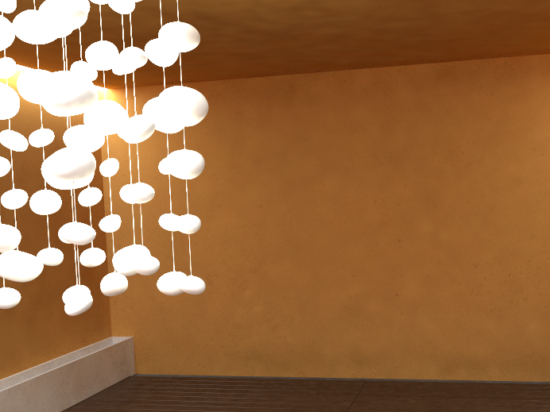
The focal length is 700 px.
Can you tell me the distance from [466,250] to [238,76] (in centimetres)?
277

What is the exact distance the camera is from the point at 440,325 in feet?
21.6

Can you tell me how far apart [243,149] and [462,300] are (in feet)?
8.55

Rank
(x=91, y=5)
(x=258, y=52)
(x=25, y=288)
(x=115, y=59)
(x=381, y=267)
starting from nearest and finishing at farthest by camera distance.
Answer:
(x=115, y=59)
(x=91, y=5)
(x=258, y=52)
(x=25, y=288)
(x=381, y=267)

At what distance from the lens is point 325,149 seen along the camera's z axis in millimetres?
6867

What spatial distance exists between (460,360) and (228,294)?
2395mm

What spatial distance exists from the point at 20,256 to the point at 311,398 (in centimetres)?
440

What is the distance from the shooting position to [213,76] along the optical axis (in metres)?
6.95

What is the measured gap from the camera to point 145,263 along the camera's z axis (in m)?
2.07

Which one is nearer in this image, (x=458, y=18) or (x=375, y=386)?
(x=458, y=18)

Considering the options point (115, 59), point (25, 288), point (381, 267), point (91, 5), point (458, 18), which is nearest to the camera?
point (115, 59)

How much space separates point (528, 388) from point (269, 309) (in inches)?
102

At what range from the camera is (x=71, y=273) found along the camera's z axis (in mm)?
6933

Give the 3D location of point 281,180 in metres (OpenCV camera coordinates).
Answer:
(0.07, -0.25, 7.00)

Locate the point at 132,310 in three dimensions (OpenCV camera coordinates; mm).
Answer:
(-1496, 1107, 7511)

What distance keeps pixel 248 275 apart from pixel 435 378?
211cm

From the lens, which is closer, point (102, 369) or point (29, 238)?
point (29, 238)

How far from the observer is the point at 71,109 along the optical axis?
6.26 feet

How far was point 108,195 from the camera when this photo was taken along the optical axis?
756 centimetres

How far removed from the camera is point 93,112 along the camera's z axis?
2.43 meters

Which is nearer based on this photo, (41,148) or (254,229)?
(41,148)

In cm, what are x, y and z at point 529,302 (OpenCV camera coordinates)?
(235, 89, 633)

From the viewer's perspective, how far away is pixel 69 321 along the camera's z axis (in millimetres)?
6870
